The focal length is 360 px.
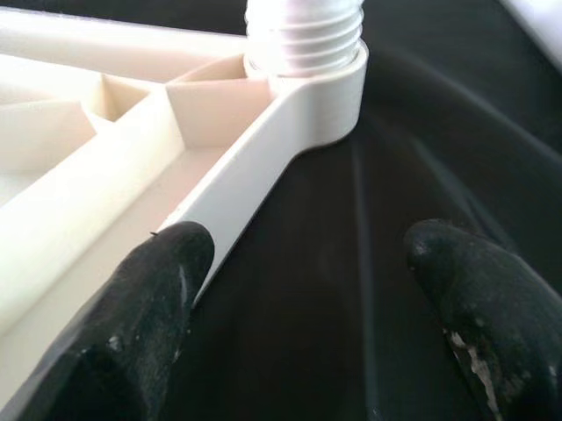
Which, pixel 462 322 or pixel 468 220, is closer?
pixel 462 322

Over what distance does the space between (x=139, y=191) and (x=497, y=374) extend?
0.518 ft

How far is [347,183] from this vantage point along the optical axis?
162 mm

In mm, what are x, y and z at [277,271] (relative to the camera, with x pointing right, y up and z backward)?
(-1, -25, -133)

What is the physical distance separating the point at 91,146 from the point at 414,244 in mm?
132

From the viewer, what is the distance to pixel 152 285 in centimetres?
6.7

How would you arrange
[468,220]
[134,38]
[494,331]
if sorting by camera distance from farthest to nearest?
[134,38] → [468,220] → [494,331]

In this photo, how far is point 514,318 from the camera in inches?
2.43

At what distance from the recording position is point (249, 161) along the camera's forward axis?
13.6cm

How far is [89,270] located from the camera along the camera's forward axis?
5.60 inches

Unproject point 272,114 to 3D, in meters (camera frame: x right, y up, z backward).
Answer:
(-0.003, 0.037, -0.143)

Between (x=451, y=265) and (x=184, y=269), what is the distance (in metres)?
0.058

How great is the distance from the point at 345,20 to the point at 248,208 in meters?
0.086

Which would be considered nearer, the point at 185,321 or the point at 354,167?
the point at 185,321

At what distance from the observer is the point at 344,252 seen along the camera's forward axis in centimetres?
13.5

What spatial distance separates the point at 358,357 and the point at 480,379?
4.5 cm

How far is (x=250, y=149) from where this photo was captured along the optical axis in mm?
133

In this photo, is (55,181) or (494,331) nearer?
(494,331)

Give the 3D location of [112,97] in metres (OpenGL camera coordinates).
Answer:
(-0.086, 0.055, -0.181)

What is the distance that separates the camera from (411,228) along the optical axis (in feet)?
0.306

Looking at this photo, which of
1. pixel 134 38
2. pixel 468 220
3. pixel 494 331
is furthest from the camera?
pixel 134 38

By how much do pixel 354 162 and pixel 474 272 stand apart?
10.6 centimetres

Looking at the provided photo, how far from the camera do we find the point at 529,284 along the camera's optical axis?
6.4 cm
